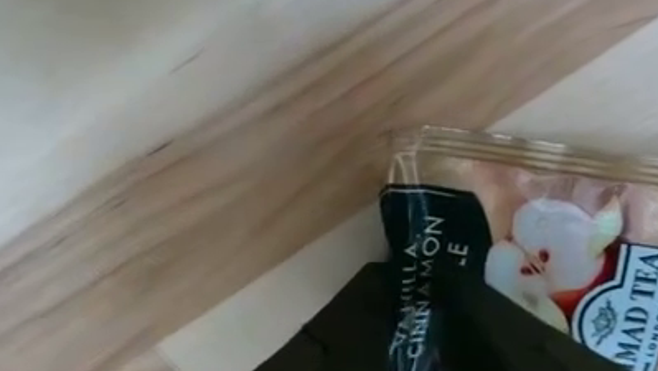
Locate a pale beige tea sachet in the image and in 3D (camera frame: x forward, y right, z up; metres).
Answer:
(586, 264), at (0.090, 0.045, -0.014)

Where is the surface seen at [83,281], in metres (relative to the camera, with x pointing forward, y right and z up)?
(0.100, -0.045, -0.017)

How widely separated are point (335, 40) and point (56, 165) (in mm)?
52

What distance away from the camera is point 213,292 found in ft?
0.33

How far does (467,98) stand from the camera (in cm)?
9.0

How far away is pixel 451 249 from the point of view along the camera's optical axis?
0.09 meters

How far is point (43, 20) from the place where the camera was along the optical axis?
88 mm

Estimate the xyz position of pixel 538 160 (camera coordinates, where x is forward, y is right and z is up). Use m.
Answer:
(0.087, 0.035, 0.004)

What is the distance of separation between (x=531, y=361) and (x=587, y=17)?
0.06 m

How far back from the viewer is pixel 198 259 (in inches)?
3.88

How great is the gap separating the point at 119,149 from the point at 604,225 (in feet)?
0.28

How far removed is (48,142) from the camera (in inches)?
3.68

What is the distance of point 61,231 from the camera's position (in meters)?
0.10

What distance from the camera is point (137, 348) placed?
4.07 inches
